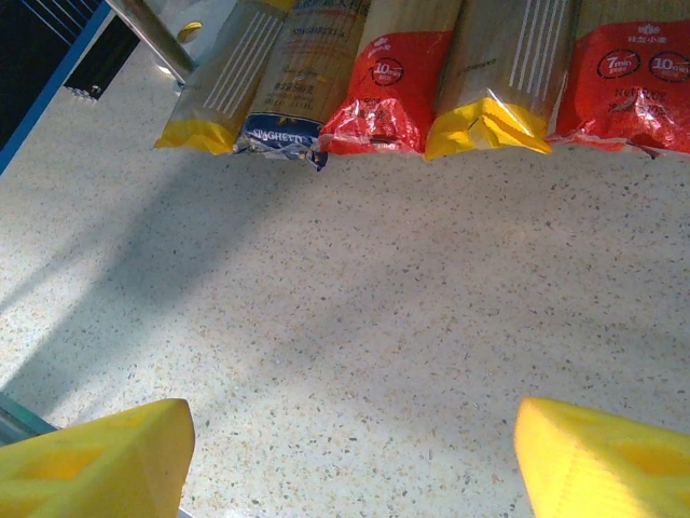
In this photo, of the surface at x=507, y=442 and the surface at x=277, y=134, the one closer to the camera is the surface at x=507, y=442.
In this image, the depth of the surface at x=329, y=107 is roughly 0.31 m.
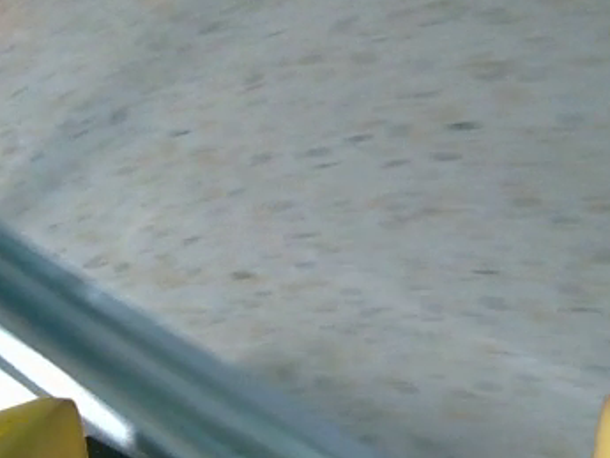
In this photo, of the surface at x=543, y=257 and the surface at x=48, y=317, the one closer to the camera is the surface at x=543, y=257.
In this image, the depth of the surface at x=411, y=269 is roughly 0.19 m.
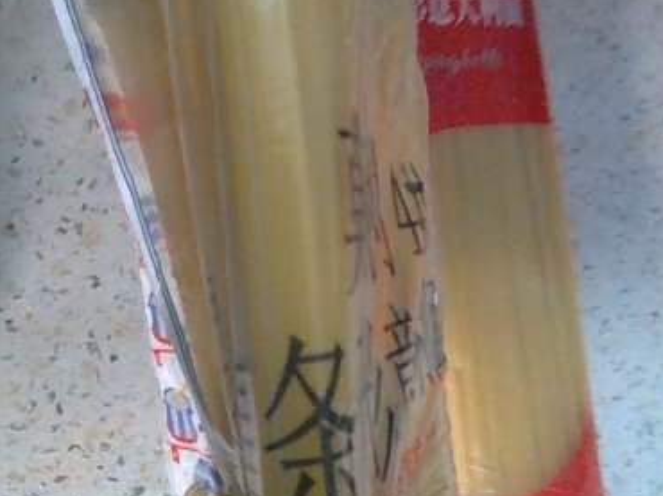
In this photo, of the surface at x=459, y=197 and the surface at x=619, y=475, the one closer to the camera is the surface at x=459, y=197.
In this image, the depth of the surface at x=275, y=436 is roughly 0.06 m.
